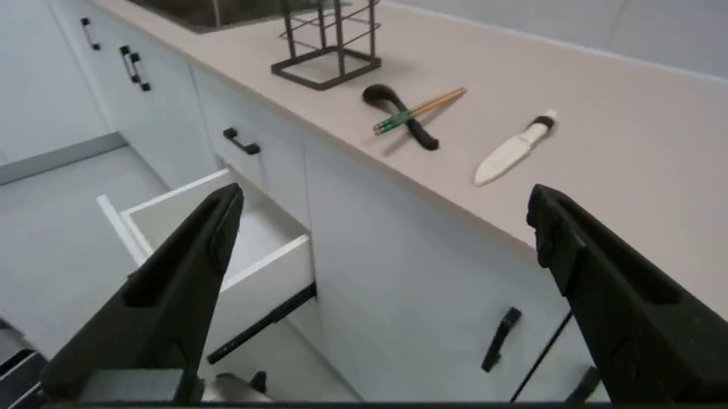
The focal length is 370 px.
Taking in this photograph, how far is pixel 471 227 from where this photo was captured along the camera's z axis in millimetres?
355

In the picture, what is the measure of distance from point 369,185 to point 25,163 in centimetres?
183.0

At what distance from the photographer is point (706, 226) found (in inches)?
13.38

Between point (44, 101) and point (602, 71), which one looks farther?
point (44, 101)

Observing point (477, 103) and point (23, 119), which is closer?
point (477, 103)

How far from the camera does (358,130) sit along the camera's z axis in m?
0.462

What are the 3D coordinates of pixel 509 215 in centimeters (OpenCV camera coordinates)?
(13.8, 0.9, 34.4)

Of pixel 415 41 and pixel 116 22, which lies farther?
pixel 116 22

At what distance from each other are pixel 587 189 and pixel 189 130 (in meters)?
0.887

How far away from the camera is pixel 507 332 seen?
368mm

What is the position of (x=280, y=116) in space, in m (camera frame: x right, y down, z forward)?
(-0.120, -0.133, 0.554)

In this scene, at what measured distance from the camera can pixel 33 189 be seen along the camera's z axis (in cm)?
158.7

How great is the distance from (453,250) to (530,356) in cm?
14.0

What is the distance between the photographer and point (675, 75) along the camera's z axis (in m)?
0.649

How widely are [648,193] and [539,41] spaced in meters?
0.537

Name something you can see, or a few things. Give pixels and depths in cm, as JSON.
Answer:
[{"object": "spoon", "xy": [400, 111], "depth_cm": 46.7}]

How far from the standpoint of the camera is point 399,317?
1.855 feet

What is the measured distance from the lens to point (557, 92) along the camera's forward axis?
22.61 inches
